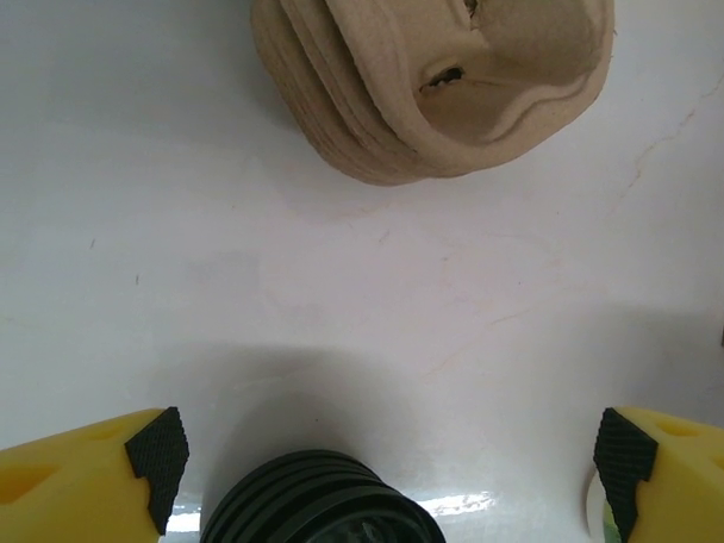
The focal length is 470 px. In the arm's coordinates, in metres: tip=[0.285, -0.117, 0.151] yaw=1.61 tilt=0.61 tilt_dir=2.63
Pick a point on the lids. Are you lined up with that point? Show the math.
Lids: at (314, 501)
Spot straight below the gripper: (290, 349)
Error right in the picture ≈ 0.001 m
Error up in the picture ≈ -0.048 m
Picture right, in the arm's axes = (cos(yaw), sin(yaw)) = (cos(1.61), sin(1.61)) = (-0.039, 0.999)
Picture up, in the arm's axes = (-sin(yaw), cos(yaw)) = (-0.999, -0.039)
Move = error right × picture right + error up × picture up = 0.001 × (-0.039, 0.999) + (-0.048) × (-0.999, -0.039) = (0.048, 0.003) m
Goal = tip + move = (0.285, -0.117) + (0.048, 0.003) = (0.333, -0.114) m
Distance to move = √(0.048² + 0.003²) = 0.048 m
Lined up (within 0.02 m)? 0.048 ≥ 0.02, so no
